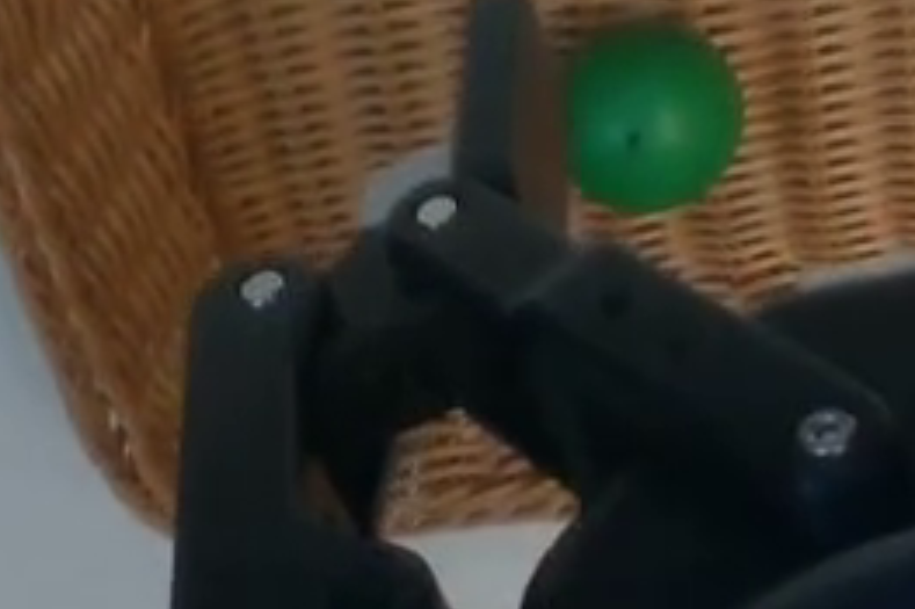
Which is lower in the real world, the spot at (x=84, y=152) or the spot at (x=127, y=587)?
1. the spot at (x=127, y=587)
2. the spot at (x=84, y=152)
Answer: 1. the spot at (x=127, y=587)
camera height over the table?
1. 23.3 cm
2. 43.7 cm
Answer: 2. 43.7 cm
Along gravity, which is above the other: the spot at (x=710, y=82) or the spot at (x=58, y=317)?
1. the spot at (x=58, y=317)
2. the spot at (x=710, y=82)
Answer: 1. the spot at (x=58, y=317)
